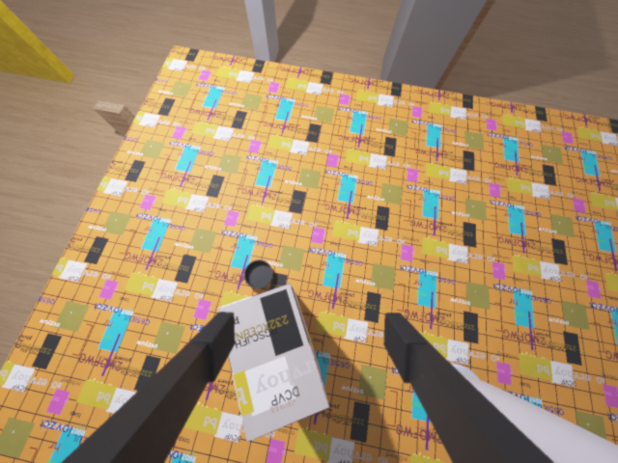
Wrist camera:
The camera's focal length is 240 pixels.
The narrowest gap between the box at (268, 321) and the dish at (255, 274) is 2.7 centimeters.
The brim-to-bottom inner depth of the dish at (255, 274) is 1.1 centimeters.
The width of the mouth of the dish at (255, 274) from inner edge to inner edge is 4.7 centimeters.
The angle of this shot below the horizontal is 72°.
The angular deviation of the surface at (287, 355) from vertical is 90°.
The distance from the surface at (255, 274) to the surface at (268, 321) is 20.6 centimeters.
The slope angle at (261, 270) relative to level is 0°.
